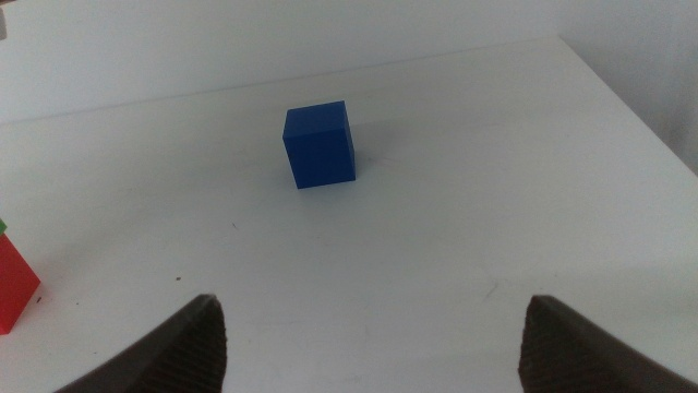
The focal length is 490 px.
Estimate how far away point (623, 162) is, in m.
0.375
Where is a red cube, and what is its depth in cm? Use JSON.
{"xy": [20, 282], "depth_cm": 35.6}
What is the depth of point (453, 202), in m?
0.372
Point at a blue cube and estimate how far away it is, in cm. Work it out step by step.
Location: (319, 143)
Opposite edges: (311, 105), (324, 183)
Size in the image = √((324 − 311)² + (183 − 105)²) = 79 px
Actual size ≈ 7.0 cm
Depth = focal length × actual size ÷ size in the image = 490 × 7.0 ÷ 79 = 43.4 cm
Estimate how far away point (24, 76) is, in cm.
65.1
